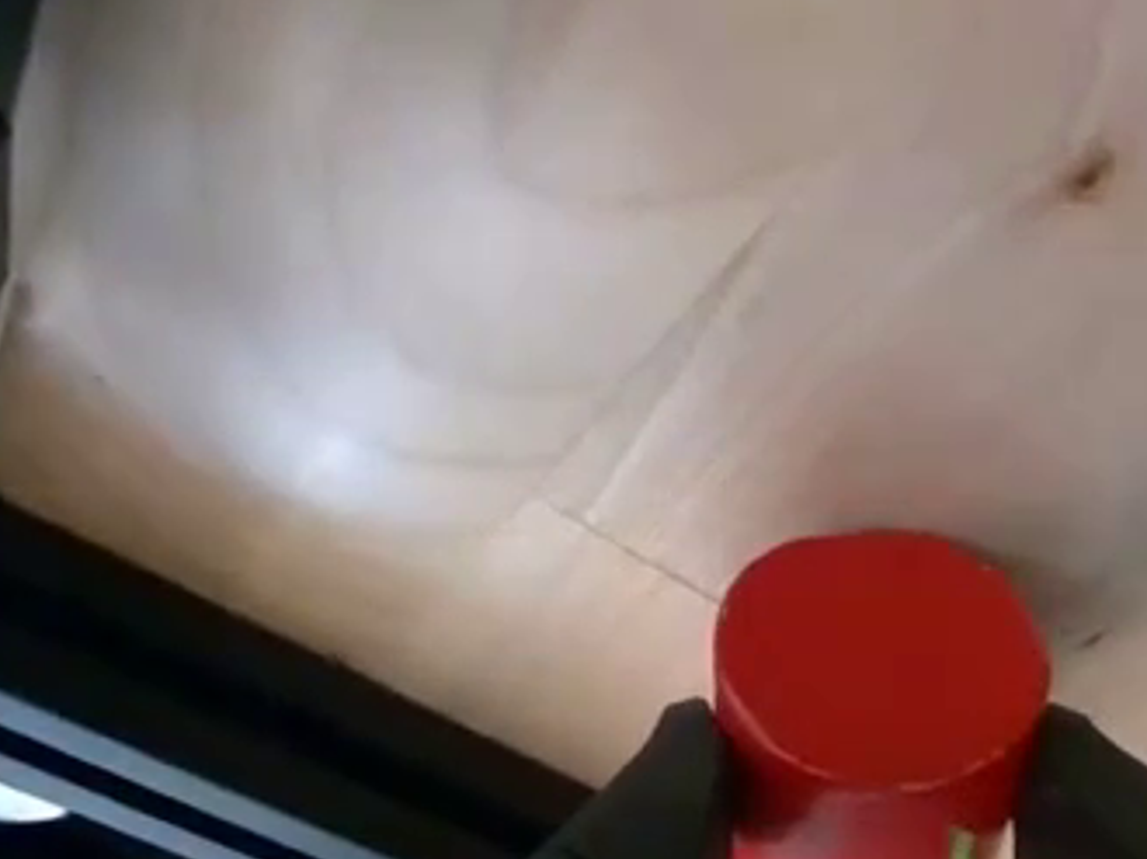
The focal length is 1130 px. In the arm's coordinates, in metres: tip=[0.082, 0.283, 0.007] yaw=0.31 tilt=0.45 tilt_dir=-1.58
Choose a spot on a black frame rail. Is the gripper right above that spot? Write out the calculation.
Black frame rail: at (137, 732)
Spot straight below the gripper: (840, 765)
Error right in the picture ≈ -0.072 m
Error up in the picture ≈ -0.003 m
Picture right, in the arm's axes = (cos(yaw), sin(yaw)) = (cos(0.31), sin(0.31)) = (0.952, 0.305)
Picture up, in the arm's axes = (-sin(yaw), cos(yaw)) = (-0.305, 0.952)
Move = error right × picture right + error up × picture up = -0.072 × (0.952, 0.305) + (-0.003) × (-0.305, 0.952) = (-0.068, -0.025) m
Goal = tip + move = (0.082, 0.283) + (-0.068, -0.025) = (0.014, 0.258) m
Length of the move = √((-0.068)² + (-0.025)²) = 0.072 m
Lined up (within 0.02 m)? 0.072 ≥ 0.02, so no
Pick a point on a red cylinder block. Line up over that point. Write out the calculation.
Red cylinder block: at (881, 645)
Spot straight below the gripper: (840, 765)
Error right in the picture ≈ 0.003 m
Error up in the picture ≈ 0.015 m
Picture right, in the arm's axes = (cos(yaw), sin(yaw)) = (cos(0.31), sin(0.31)) = (0.952, 0.305)
Picture up, in the arm's axes = (-sin(yaw), cos(yaw)) = (-0.305, 0.952)
Move = error right × picture right + error up × picture up = 0.003 × (0.952, 0.305) + 0.015 × (-0.305, 0.952) = (-0.002, 0.015) m
Goal = tip + move = (0.082, 0.283) + (-0.002, 0.015) = (0.080, 0.298) m
Length of the move = √((-0.002)² + 0.015²) = 0.015 m
Lined up before the move (within 0.02 m)? 0.015 < 0.02, so yes
